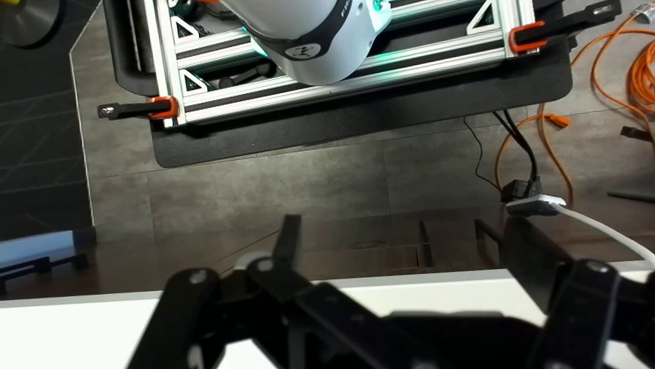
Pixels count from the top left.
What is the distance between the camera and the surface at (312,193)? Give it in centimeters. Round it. approximately 130 cm
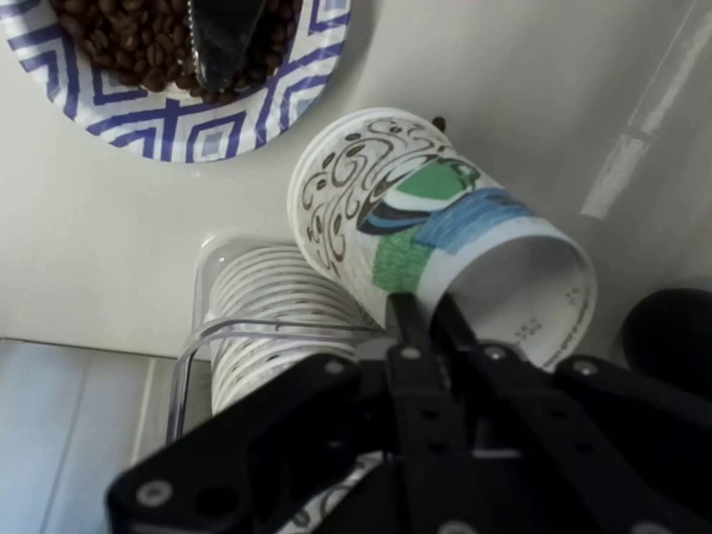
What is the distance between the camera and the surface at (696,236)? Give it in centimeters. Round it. approximately 42 cm
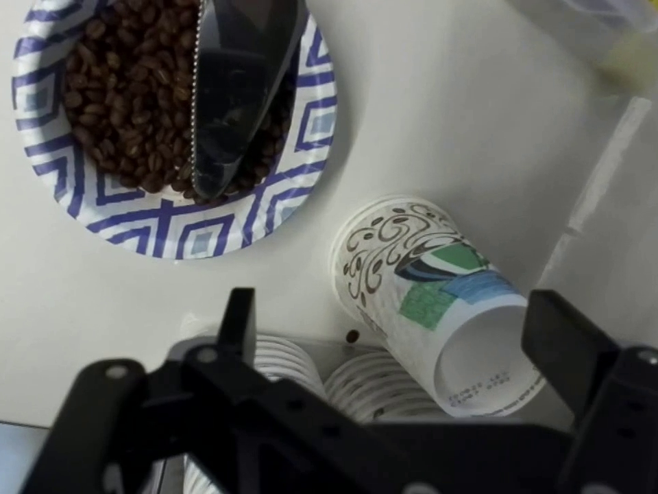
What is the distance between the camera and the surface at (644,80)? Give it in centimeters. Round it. approximately 30 cm
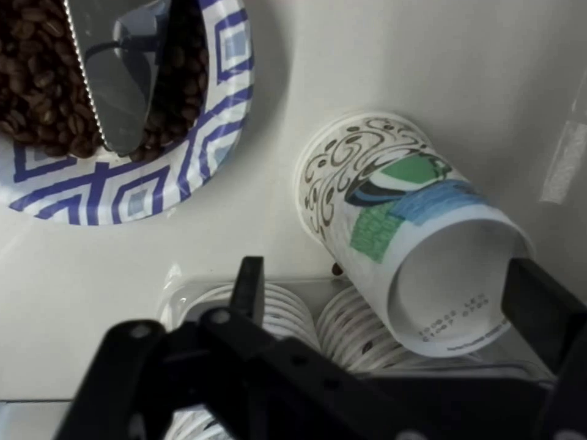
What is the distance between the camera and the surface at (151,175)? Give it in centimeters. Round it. approximately 23 cm
